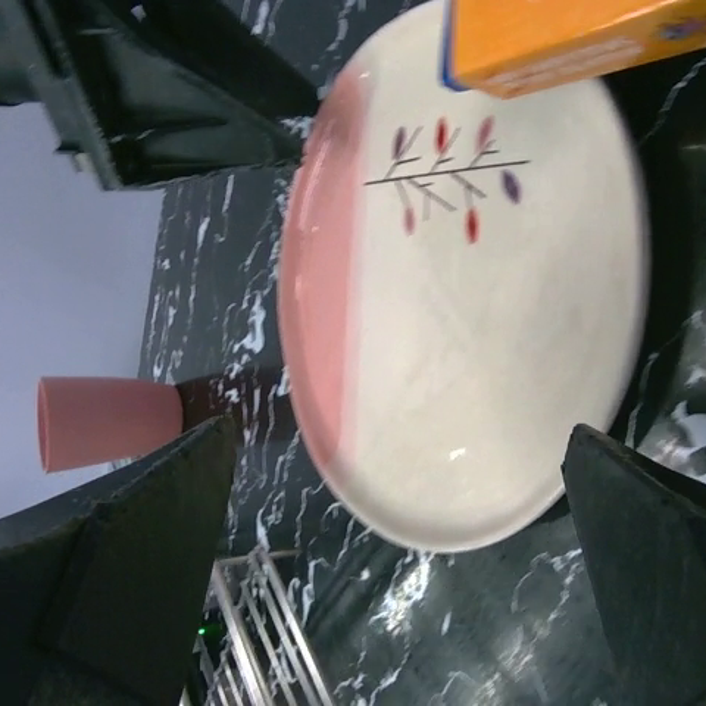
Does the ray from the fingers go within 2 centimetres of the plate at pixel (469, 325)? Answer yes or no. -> no
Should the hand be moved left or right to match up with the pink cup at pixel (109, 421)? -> Left for the pink cup at pixel (109, 421).
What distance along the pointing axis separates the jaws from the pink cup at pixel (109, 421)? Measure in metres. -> About 0.176 metres along the axis.
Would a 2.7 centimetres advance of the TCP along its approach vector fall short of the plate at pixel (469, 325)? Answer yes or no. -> yes
